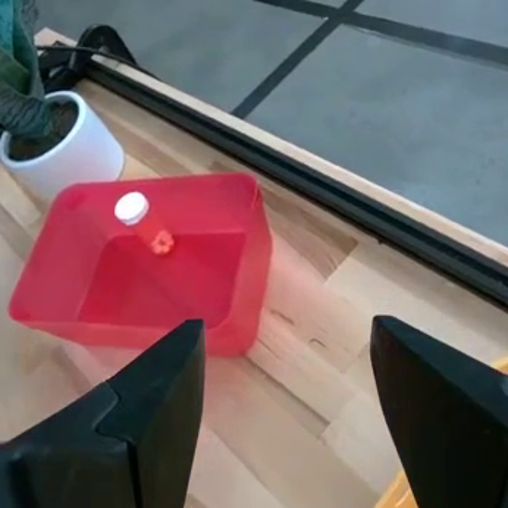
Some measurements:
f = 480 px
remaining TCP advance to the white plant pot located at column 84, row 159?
Close to 36.2cm.
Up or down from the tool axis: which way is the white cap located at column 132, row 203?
The gripper should go down.
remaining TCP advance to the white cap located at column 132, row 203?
Close to 27.3cm.
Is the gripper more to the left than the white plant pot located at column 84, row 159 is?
nope
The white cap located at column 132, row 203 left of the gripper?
yep
